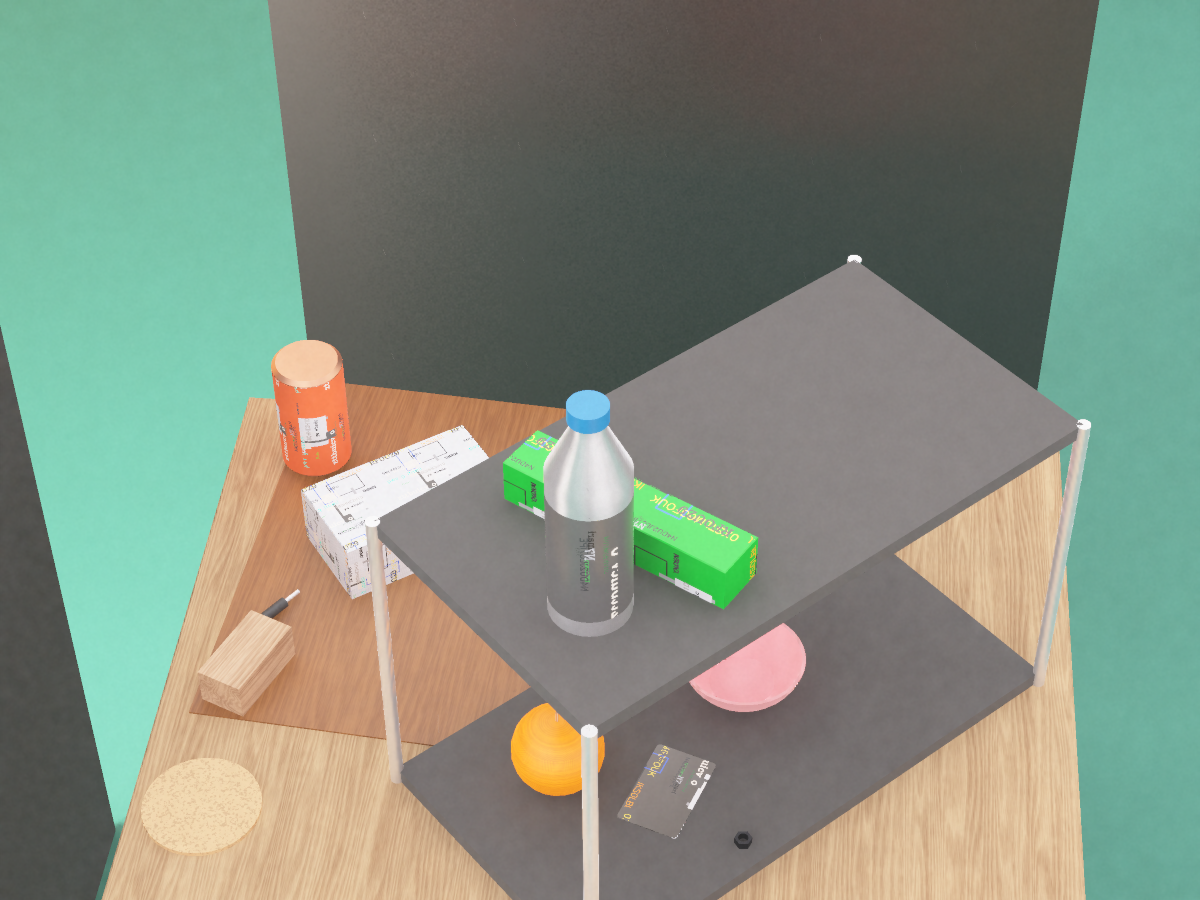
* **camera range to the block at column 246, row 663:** 2.1m.
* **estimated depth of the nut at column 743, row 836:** 2.0m.
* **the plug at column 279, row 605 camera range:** 2.2m.
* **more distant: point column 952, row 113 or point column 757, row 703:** Point column 952, row 113.
